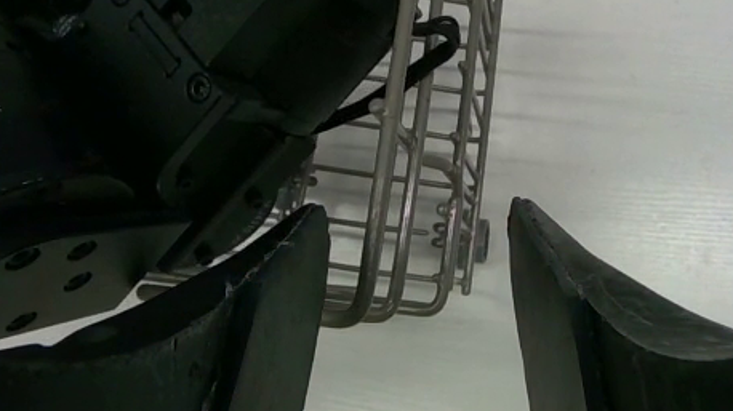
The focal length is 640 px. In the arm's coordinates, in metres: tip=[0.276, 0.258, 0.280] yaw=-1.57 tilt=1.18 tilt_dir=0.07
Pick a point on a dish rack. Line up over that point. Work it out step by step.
Dish rack: at (421, 255)
Spot straight below the gripper: (501, 287)
Error right in the image: about -0.049 m
Error up in the image: about 0.021 m
Image right, in the arm's axes = (cos(yaw), sin(yaw)) = (cos(-1.57), sin(-1.57)) = (0.001, -1.000)
Image up, in the arm's axes = (-sin(yaw), cos(yaw)) = (1.000, 0.001)
Move = error right * image right + error up * image up = -0.049 * (0.001, -1.000) + 0.021 * (1.000, 0.001) = (0.021, 0.049) m
New position = tip + move = (0.276, 0.258) + (0.021, 0.049) = (0.297, 0.307) m
Distance to move = sqrt(0.021^2 + 0.049^2) = 0.053 m
Lined up to begin with (within 0.02 m)? 0.053 >= 0.02, so no
